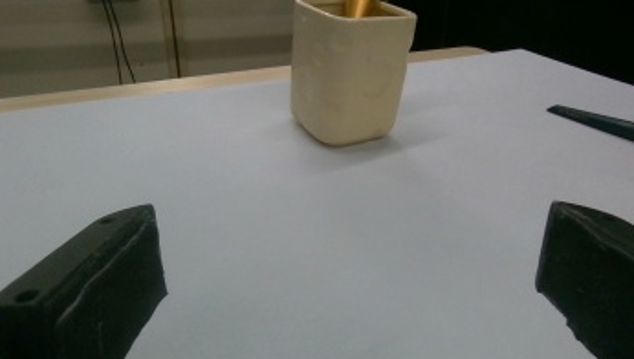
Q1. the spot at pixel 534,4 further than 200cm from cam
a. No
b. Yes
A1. a

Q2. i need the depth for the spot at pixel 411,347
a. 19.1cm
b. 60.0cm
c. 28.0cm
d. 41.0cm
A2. a

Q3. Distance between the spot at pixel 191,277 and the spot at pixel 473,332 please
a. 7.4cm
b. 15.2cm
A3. b

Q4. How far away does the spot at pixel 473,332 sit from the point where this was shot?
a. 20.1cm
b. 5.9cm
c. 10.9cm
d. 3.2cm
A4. a

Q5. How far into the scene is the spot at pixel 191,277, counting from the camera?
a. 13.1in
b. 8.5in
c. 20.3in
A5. b

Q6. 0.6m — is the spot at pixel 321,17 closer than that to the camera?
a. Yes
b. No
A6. a

